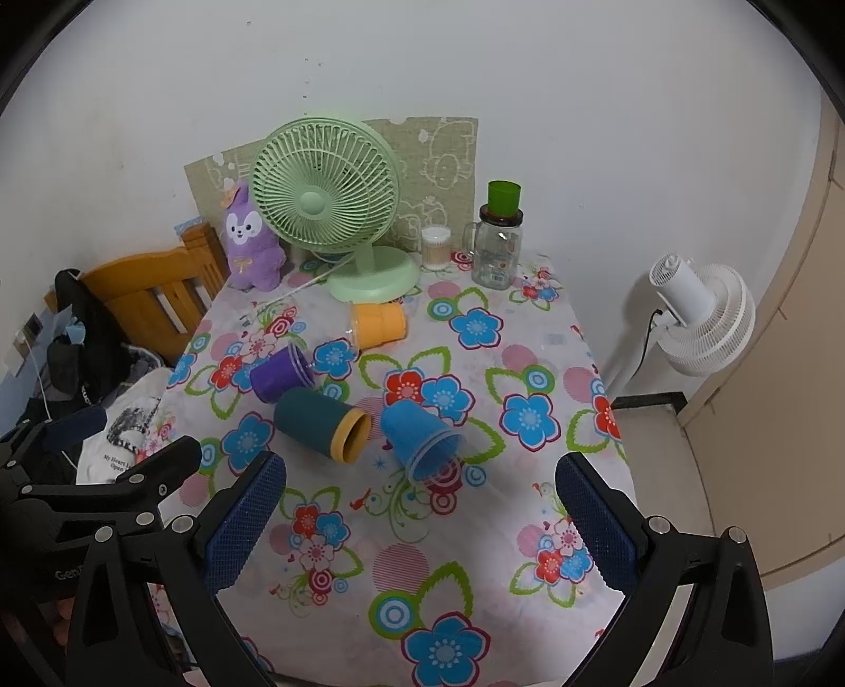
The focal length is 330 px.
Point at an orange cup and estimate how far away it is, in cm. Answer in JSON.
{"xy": [378, 323], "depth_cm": 45.0}
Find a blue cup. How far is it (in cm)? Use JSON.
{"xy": [423, 436], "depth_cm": 31.5}
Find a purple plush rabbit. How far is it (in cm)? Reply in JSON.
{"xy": [249, 238], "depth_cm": 52.9}
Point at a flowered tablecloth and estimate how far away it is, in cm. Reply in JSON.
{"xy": [476, 608], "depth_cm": 25.6}
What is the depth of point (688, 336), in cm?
54.3
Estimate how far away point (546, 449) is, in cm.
36.8
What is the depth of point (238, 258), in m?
0.548
